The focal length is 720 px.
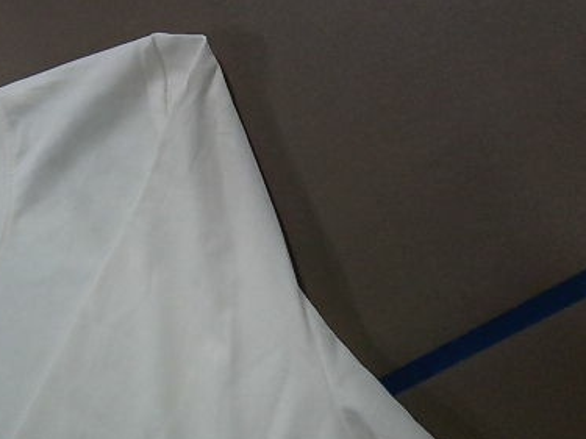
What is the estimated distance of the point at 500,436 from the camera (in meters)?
0.323

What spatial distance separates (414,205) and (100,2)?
0.199 meters

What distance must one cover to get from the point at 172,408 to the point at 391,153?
0.170 meters

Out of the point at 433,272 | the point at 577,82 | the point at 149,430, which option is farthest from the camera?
the point at 149,430

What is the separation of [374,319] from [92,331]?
0.154 m

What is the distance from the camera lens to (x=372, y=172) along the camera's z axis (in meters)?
0.337

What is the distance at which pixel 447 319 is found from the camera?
0.329 meters

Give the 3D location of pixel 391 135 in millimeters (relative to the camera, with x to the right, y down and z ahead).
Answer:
(45, -39, 334)

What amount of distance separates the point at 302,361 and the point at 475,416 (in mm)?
80

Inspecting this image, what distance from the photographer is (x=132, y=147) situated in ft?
1.236

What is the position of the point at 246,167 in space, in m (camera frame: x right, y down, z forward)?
(-0.023, -0.025, 0.354)

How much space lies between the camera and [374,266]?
1.111ft

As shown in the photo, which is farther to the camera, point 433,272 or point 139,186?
point 139,186

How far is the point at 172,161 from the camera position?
0.368 metres

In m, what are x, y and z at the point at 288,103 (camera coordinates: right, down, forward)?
(-0.002, -0.056, 0.349)

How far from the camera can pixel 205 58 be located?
359 millimetres

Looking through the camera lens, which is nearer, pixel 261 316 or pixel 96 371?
pixel 261 316

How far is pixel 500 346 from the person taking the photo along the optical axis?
0.321 metres

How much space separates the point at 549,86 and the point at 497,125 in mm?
26

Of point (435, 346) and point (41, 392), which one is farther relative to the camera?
point (41, 392)

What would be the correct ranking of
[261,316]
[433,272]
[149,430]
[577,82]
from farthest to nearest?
[149,430] > [261,316] > [433,272] > [577,82]

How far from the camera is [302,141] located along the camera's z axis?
0.347 m

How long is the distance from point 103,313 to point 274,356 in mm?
100
